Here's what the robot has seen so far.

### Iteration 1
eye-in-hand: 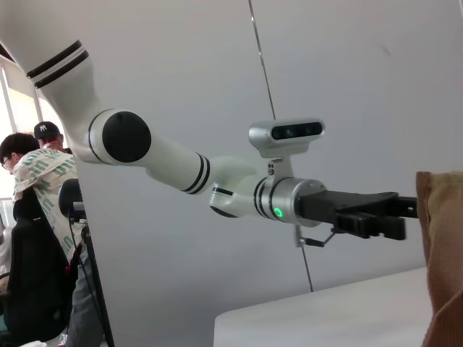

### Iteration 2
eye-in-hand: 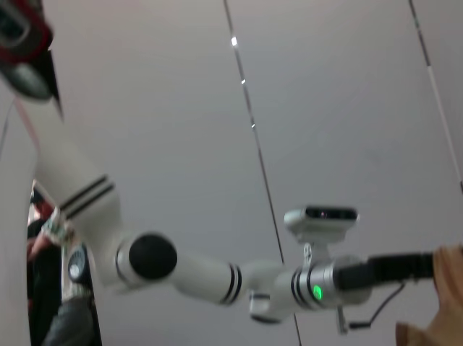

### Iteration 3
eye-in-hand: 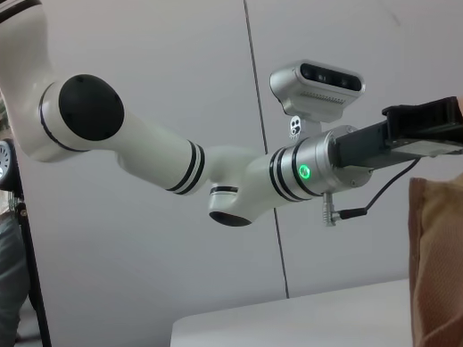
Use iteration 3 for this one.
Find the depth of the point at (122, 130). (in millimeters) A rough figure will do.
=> 497 mm
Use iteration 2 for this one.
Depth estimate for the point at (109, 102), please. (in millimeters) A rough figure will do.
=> 937 mm
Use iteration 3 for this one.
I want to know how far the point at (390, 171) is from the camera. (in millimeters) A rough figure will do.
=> 912 mm
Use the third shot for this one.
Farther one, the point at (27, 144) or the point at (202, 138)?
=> the point at (202, 138)
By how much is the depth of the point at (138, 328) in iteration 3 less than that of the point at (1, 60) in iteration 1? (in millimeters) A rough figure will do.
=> 3653 mm
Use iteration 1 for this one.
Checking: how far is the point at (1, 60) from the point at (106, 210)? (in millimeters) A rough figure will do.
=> 4455 mm
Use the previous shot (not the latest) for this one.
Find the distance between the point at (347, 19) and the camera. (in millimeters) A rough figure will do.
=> 991 mm
